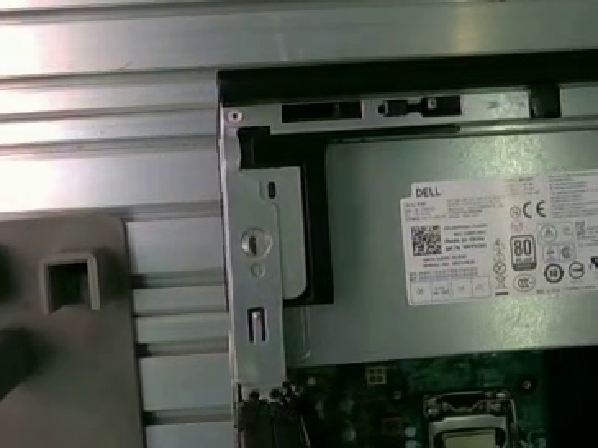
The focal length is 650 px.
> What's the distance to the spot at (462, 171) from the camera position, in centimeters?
23.1
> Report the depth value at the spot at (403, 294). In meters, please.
0.231
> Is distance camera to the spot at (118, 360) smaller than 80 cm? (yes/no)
Yes.
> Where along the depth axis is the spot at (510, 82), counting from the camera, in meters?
0.222
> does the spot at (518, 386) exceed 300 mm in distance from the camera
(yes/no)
Yes.
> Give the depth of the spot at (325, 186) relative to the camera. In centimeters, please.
21.5
